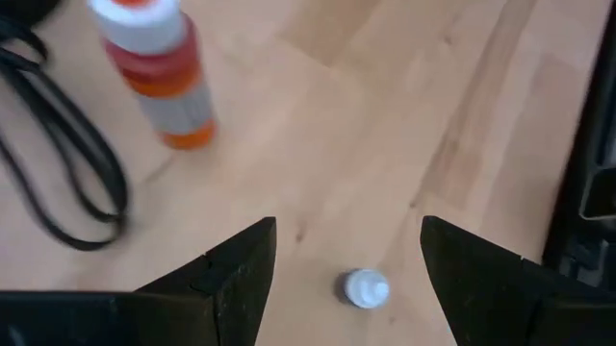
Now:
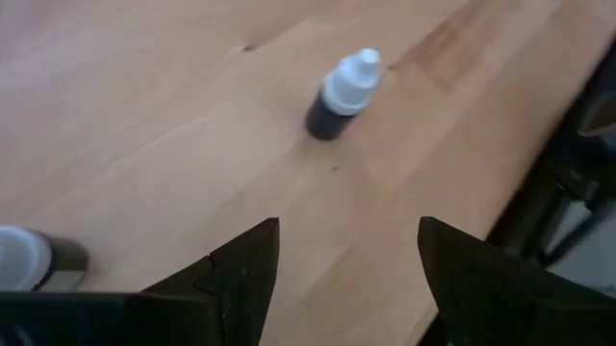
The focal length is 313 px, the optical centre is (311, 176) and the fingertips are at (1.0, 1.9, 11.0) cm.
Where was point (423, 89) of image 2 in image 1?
[442, 215]
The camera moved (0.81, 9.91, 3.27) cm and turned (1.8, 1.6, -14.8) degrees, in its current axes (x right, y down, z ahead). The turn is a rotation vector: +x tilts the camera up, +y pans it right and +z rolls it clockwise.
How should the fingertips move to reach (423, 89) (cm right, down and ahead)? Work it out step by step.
In image 1: (442, 215)
Lens distortion: small
Corrected for the turn = (442, 215) rotated by (-1.8, -1.6, 14.8) degrees = (417, 255)
Shift in y = 255 - 89 = 166 px
Pixels from centre = 255 - 176 = 79 px
Depth = (focal length * move down - pixels from centre * move ahead) / shift = (313 * 9.91 - 79 * 3.27) / 166 = (3101.83 - 258.33) / 166 = 2843.5 / 166 = 17.1 cm
Right of the camera = (x - centre x) * depth / focal length = (423 - 311) * 17.1 / 313 = 6.1 cm
Down from the camera = (y - centre y) * depth / focal length = (89 - 176) * 17.1 / 313 = -4.8 cm
From the fingertips = (right, down, depth) - fingertips = (6.1, -4.8, 17.1) - (1.0, 1.9, 11.0) = (5.1, -6.7, 6.1) cm
Between the fingers? no
